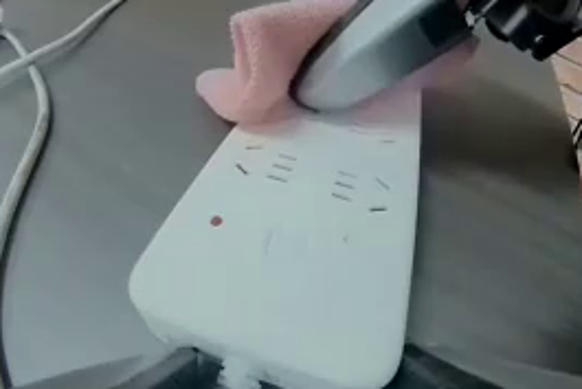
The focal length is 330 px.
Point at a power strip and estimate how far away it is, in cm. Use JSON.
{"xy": [299, 223], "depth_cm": 11.4}
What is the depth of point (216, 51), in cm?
25.7
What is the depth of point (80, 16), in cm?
30.3
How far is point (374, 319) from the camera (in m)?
0.093
